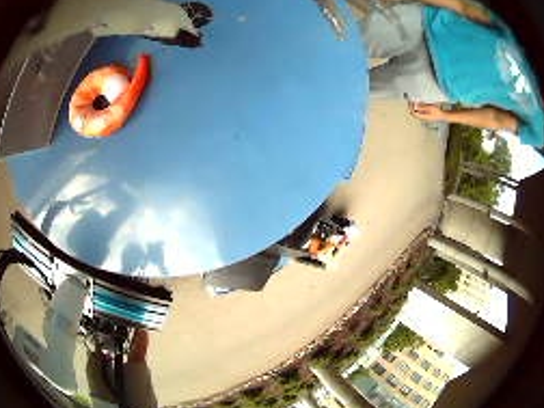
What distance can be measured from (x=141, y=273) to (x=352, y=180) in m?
1.859

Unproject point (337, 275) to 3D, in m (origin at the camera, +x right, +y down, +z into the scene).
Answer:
(1.001, 1.085, 2.264)

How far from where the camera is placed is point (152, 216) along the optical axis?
0.249m

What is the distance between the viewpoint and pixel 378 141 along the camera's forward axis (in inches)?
68.03

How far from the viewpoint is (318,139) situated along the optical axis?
14.62 inches

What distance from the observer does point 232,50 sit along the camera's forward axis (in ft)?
0.698

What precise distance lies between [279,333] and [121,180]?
2923 millimetres

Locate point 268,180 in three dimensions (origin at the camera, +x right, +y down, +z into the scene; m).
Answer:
(-0.007, -0.050, 0.344)

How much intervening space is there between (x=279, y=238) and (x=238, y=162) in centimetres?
22.5

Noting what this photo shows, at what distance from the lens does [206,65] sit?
20.6 centimetres

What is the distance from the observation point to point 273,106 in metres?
0.291

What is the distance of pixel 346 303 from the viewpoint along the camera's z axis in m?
3.039

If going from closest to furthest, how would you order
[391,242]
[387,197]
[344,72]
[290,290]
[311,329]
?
[344,72] < [290,290] < [387,197] < [311,329] < [391,242]

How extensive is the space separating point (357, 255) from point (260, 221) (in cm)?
252.5

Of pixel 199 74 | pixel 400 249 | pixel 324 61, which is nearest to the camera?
pixel 199 74

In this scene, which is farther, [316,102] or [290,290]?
[290,290]

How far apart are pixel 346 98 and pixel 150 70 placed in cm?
46.7

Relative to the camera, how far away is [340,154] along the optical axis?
0.426 m

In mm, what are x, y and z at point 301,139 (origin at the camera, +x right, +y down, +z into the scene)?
(68, -147, 348)

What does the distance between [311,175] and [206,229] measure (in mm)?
280

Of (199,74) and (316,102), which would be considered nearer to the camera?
(199,74)

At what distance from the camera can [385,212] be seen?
2.373 meters

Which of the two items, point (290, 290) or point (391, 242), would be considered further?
point (391, 242)
